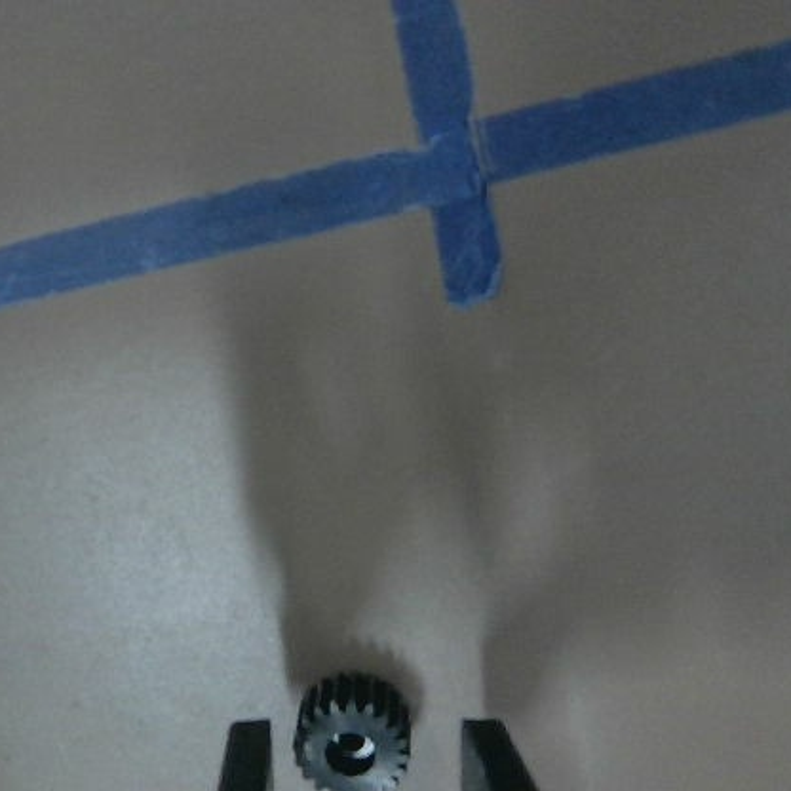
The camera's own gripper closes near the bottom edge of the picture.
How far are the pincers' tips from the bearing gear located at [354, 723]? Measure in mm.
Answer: 10 mm
